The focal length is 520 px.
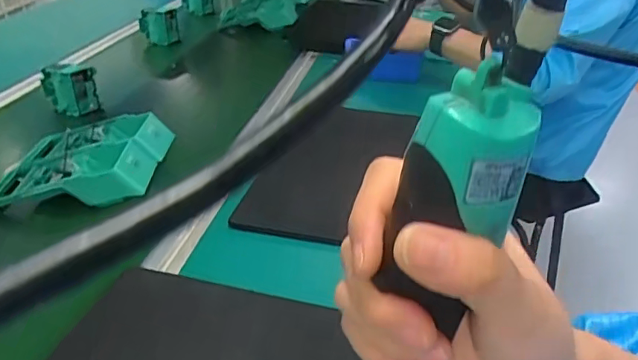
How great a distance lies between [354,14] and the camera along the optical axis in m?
1.25

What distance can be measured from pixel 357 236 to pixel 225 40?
113.6 centimetres

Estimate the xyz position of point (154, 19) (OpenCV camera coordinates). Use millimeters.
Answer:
(-342, -334, 1100)

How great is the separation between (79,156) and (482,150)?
0.63m

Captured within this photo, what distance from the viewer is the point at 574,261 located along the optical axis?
2.13 meters

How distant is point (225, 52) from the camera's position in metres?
1.23

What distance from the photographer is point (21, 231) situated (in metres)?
0.66

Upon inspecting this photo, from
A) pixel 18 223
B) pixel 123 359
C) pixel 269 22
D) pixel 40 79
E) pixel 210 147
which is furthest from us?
pixel 269 22

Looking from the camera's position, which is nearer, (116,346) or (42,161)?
(116,346)

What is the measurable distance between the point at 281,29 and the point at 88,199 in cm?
71.4

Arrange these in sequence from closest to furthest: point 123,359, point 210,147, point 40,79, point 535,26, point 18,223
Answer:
point 535,26 → point 123,359 → point 18,223 → point 40,79 → point 210,147

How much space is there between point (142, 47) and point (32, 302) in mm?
636

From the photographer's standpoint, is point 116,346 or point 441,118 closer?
point 441,118

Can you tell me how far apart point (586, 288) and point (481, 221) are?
7.674ft

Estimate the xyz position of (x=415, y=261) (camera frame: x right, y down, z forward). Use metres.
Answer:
(0.030, 0.026, 0.162)

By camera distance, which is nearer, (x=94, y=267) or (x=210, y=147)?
(x=94, y=267)

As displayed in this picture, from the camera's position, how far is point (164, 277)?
48.1cm

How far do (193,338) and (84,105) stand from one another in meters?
0.56

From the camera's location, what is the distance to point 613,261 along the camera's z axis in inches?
83.12

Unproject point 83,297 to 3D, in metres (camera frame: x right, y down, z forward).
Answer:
(-0.311, 0.155, 0.704)

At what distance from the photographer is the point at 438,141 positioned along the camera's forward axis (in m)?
0.17

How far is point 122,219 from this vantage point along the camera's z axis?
0.72 metres

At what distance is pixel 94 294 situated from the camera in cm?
71.2
